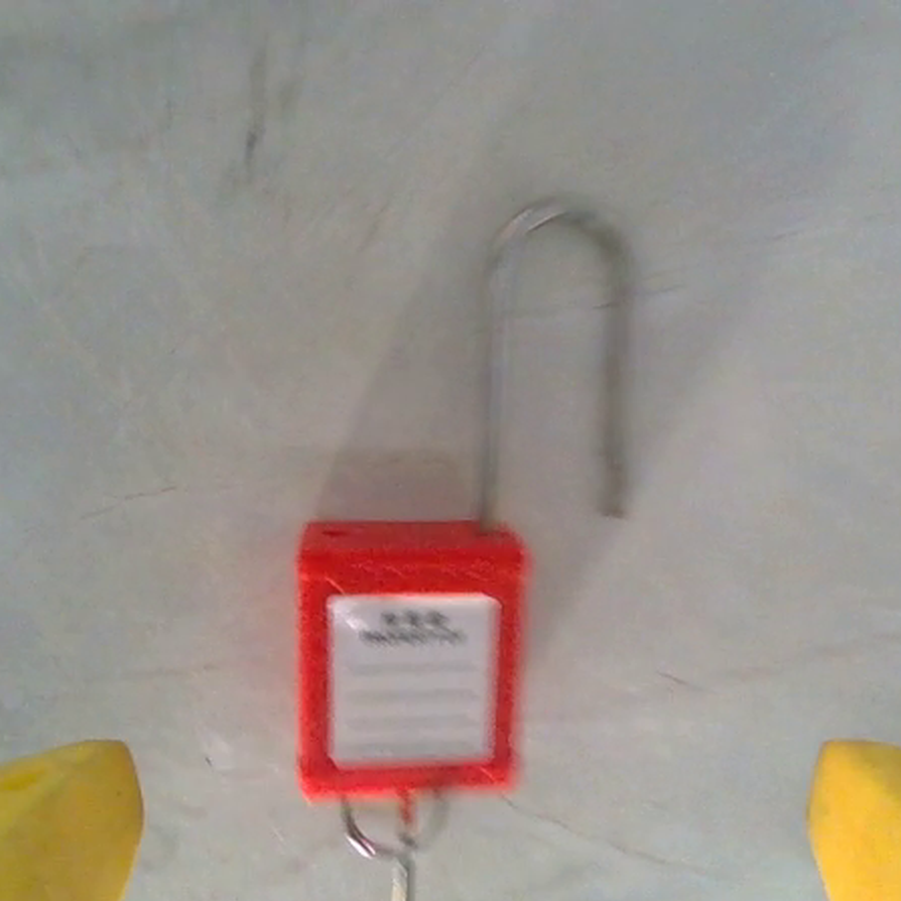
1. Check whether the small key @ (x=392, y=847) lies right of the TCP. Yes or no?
No
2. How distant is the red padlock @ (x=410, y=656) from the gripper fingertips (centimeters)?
The red padlock @ (x=410, y=656) is 4.2 cm away.
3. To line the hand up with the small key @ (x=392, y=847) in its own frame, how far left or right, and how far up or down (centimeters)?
It's 1.6 cm to the left and 6.7 cm down.
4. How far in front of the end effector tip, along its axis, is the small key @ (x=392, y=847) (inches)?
Estimated 1.8 in.
